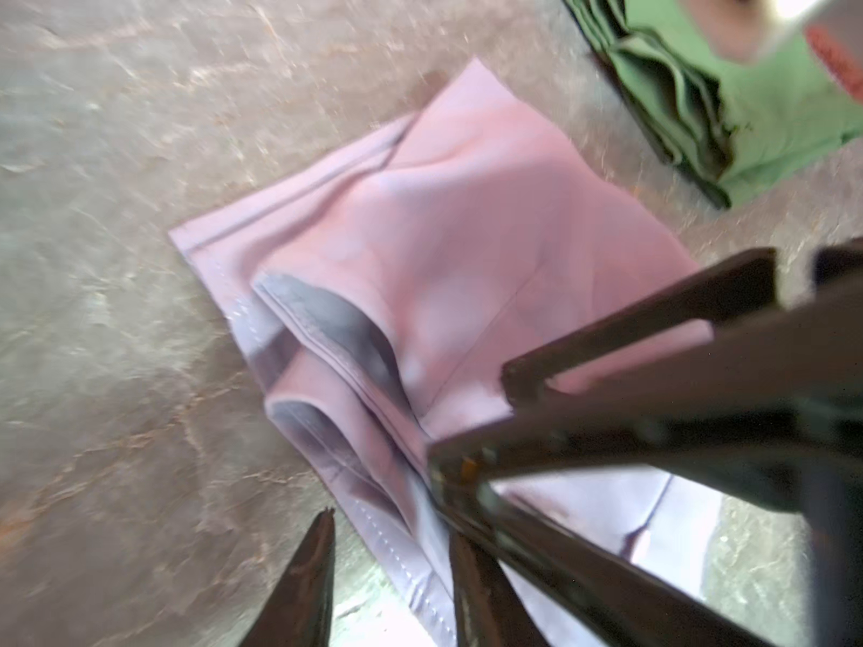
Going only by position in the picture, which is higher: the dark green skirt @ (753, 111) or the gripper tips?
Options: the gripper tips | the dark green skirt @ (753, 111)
the dark green skirt @ (753, 111)
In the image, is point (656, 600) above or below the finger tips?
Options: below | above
below
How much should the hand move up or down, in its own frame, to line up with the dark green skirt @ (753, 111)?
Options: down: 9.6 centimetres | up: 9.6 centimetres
up: 9.6 centimetres
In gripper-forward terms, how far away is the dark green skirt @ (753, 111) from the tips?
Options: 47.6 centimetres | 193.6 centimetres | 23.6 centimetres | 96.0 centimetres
23.6 centimetres
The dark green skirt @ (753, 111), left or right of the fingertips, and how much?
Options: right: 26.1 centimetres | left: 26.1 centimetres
right: 26.1 centimetres
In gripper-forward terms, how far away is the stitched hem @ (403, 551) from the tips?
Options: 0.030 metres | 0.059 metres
0.030 metres
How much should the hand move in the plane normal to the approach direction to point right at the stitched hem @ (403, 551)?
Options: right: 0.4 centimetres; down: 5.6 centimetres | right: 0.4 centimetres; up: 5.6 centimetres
right: 0.4 centimetres; down: 5.6 centimetres
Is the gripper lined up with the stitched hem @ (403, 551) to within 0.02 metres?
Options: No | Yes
No
